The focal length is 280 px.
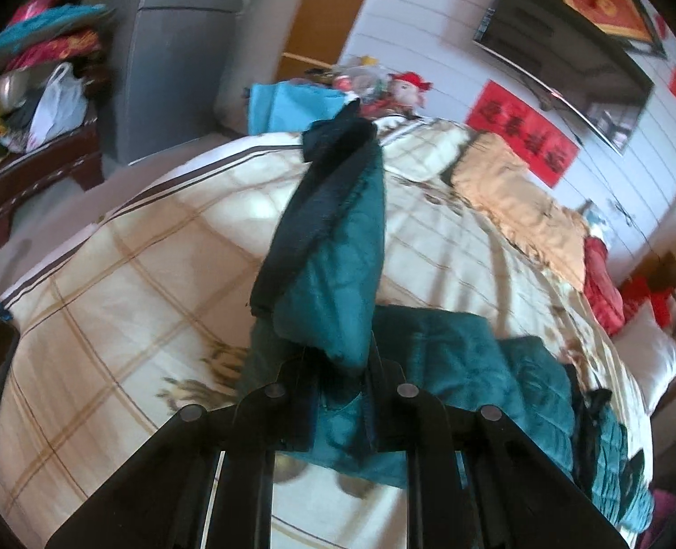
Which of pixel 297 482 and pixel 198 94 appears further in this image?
pixel 198 94

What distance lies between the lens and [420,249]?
0.419 m

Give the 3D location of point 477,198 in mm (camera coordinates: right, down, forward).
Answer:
(450, -245, 781)

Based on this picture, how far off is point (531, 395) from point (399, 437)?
29.6 centimetres

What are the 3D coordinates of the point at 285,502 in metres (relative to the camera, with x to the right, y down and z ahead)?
(-0.038, 0.167, 0.147)

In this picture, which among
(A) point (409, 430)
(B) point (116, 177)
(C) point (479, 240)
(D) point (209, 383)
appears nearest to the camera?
(A) point (409, 430)

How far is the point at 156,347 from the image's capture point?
0.191 m

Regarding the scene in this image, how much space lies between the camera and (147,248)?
0.246 meters

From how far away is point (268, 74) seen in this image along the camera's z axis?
3.825ft

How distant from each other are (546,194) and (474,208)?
43.1cm

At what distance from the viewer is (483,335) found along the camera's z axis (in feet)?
0.746

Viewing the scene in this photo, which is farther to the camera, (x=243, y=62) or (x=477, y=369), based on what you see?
(x=243, y=62)

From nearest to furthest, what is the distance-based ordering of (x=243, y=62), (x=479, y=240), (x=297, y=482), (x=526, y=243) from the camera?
(x=297, y=482), (x=479, y=240), (x=526, y=243), (x=243, y=62)

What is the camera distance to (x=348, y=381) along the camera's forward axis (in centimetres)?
9.4

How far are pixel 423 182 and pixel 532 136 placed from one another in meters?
0.663

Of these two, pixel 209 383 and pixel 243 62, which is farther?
pixel 243 62

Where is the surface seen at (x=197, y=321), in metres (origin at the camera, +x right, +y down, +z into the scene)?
(-0.126, 0.043, 0.222)

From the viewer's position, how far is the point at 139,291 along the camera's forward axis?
21.4 centimetres

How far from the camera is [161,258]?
0.246 m

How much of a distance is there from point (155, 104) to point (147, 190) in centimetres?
107.6

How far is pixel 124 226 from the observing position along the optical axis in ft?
0.798

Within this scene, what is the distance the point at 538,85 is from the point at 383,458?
4.063 feet

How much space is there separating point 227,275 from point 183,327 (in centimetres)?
7.5
